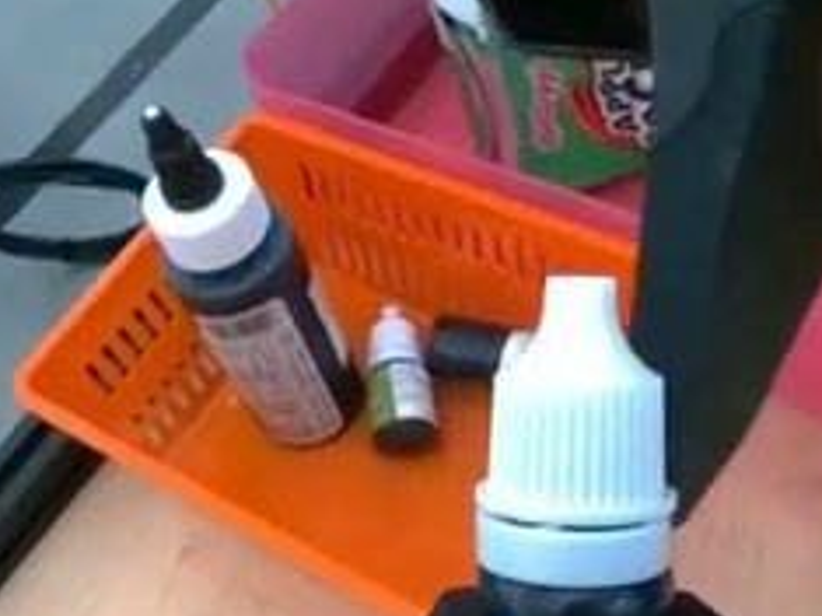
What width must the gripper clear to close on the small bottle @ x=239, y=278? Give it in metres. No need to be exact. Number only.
0.03

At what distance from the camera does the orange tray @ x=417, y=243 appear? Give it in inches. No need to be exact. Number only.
13

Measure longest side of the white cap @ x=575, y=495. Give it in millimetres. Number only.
28

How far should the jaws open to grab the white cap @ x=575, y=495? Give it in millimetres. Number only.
14

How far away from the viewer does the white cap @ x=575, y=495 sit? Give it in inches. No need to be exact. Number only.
4

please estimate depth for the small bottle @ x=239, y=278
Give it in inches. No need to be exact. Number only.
11

